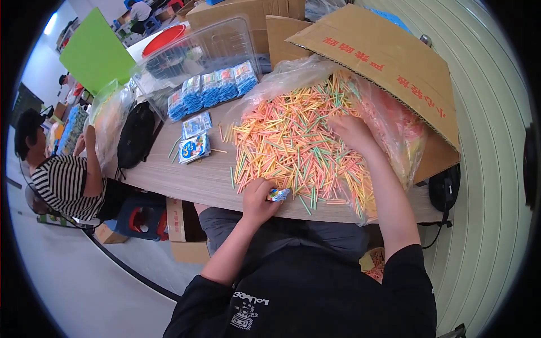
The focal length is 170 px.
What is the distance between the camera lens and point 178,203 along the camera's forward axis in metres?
0.828

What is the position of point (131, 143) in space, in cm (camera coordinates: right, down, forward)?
(-60.4, -10.1, 56.0)

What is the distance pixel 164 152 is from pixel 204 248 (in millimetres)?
515

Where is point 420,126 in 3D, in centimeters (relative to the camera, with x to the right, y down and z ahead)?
(41.3, -11.2, 34.0)

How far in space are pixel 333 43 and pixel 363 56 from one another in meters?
0.064

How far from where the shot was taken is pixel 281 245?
0.452m

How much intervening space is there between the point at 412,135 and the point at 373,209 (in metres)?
0.233

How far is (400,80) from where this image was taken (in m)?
0.227

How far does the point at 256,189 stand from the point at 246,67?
40.8 centimetres

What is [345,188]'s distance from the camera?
428 mm

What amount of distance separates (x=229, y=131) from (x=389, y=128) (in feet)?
1.487

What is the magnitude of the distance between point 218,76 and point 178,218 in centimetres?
72.1

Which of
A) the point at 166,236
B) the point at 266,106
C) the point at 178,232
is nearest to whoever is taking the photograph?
the point at 266,106

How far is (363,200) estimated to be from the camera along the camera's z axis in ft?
1.360

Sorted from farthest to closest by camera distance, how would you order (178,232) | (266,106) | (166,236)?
(166,236) → (178,232) → (266,106)

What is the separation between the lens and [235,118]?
20.25 inches

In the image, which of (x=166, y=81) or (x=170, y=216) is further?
(x=170, y=216)

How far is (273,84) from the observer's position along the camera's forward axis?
0.392m

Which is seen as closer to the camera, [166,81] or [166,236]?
[166,81]

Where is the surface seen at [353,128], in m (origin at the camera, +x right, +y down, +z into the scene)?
(0.186, -0.088, 0.361)

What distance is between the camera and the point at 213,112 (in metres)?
0.544

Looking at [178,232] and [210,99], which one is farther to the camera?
[178,232]

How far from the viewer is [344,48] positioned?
25.3 centimetres
